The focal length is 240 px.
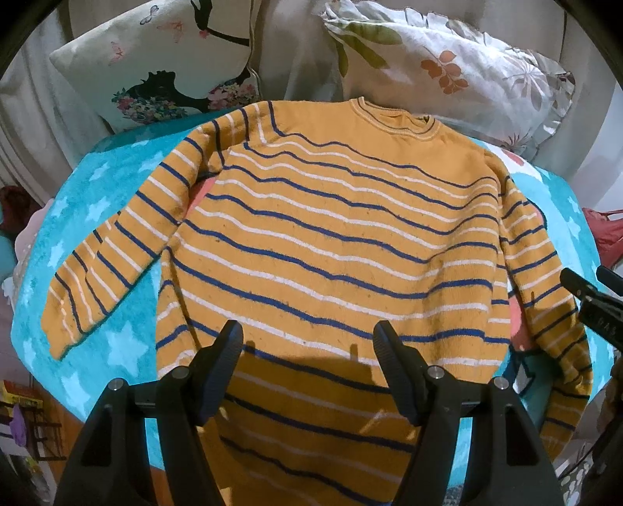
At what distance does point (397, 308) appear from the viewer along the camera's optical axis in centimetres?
18.1

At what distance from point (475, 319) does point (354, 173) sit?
18.7 cm

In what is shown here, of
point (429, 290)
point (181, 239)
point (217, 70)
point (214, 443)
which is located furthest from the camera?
point (217, 70)

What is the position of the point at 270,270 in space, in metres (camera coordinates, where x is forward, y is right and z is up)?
(0.195, -0.032, -0.008)

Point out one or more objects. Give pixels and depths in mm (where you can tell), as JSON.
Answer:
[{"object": "mustard sweater", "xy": [331, 234], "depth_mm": 213}, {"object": "turquoise star blanket", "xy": [97, 187]}]

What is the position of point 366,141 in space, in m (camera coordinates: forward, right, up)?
(0.281, 0.076, 0.157)

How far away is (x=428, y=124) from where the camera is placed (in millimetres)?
297

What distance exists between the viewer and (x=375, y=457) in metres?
0.12

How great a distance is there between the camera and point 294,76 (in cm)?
33.1

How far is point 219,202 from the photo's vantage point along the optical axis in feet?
0.75

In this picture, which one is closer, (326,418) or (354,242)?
(326,418)

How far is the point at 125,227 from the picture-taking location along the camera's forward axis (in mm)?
193

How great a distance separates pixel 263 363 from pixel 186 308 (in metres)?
0.08

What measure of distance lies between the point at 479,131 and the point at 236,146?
1.349ft

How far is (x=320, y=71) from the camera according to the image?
31.6 centimetres

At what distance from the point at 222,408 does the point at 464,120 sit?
503mm

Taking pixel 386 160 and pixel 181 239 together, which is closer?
pixel 181 239

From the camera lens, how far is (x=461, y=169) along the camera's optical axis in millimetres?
264
